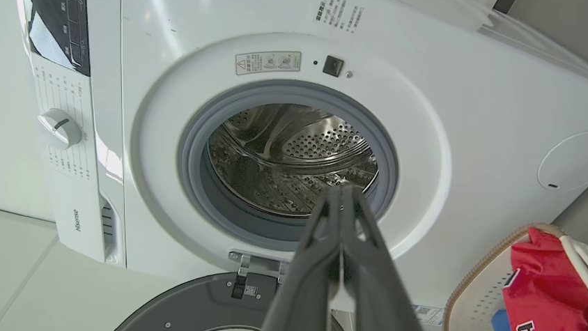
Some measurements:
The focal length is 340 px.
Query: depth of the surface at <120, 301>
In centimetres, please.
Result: 127.0
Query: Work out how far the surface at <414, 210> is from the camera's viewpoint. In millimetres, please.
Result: 565
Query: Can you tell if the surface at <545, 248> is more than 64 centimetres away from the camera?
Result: No.
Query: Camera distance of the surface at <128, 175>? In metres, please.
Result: 0.546
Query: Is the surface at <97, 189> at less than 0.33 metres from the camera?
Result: No.
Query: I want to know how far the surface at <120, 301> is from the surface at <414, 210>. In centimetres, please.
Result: 115.3
